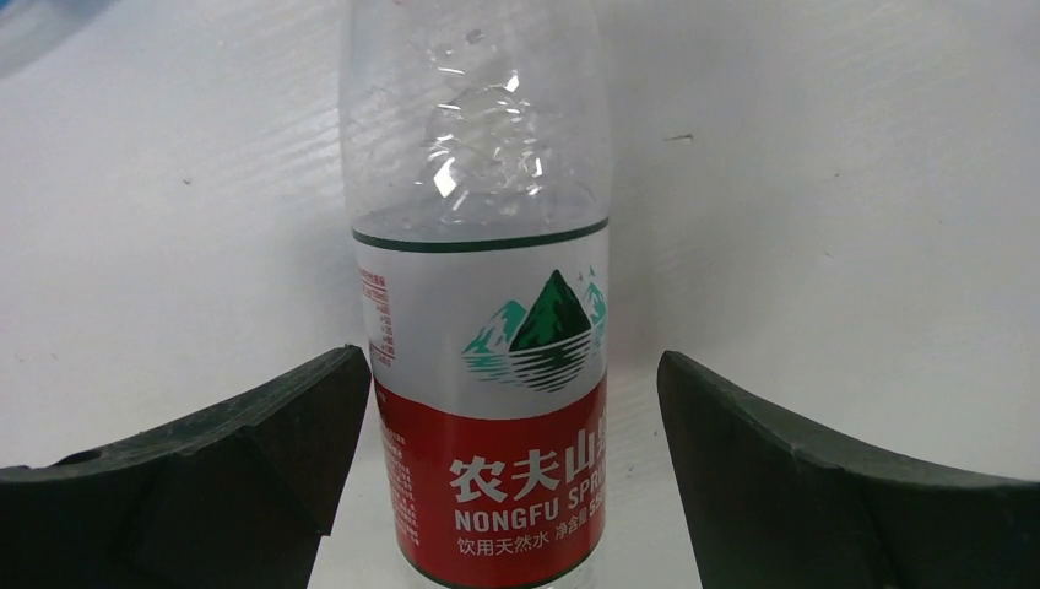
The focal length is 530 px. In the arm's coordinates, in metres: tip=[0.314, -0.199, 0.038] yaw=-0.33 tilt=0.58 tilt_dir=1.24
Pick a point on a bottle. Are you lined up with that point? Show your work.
Bottle: pixel (467, 227)
Going straight down, the gripper lands at: (510, 359)
Offset right in the image ≈ -0.007 m
Offset up in the image ≈ 0.042 m
Image right, in the arm's axes = (cos(yaw), sin(yaw)) = (cos(-0.33), sin(-0.33)) = (0.946, -0.324)
Image up, in the arm's axes = (-sin(yaw), cos(yaw)) = (0.324, 0.946)
Move = offset right × image right + offset up × image up = -0.007 × (0.946, -0.324) + 0.042 × (0.324, 0.946) = (0.007, 0.042) m
Target = tip + move = (0.314, -0.199) + (0.007, 0.042) = (0.321, -0.157) m
Length of the move = √(0.007² + 0.042²) = 0.043 m
Lined up (within 0.02 m)? 0.043 ≥ 0.02, so no
